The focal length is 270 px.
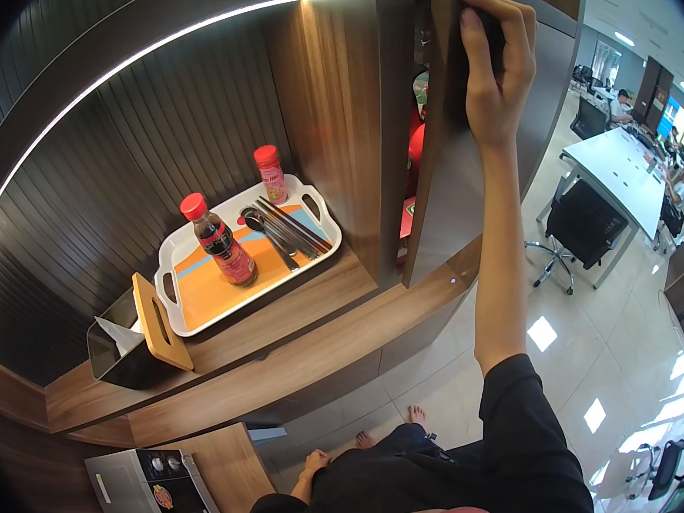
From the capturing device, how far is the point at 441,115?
7.22 inches

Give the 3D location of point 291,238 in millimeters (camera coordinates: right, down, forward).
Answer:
(-99, -36, 512)

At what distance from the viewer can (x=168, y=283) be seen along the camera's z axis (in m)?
0.461

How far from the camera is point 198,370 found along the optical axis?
38.3 centimetres

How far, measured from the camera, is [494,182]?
205mm

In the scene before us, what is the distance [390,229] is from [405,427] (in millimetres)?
954

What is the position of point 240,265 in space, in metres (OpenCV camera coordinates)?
(-0.165, 0.014, 0.412)

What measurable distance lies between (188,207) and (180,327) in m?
0.241

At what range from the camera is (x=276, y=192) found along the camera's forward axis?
54.0cm

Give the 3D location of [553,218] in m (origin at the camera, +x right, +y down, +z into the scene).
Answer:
(1.390, -0.250, 1.340)

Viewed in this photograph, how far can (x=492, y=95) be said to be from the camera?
0.137 meters

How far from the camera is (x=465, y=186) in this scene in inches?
11.36

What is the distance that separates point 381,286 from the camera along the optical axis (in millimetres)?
438

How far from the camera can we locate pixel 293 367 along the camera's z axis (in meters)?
0.777

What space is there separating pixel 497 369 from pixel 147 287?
0.569 metres
